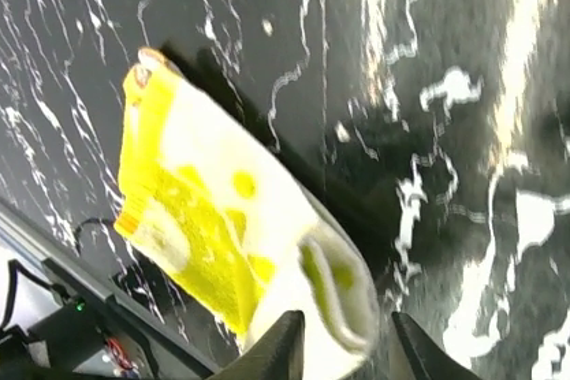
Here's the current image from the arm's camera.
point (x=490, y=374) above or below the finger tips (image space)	below
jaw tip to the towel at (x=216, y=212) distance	15.3 cm
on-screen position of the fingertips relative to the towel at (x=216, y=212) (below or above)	below
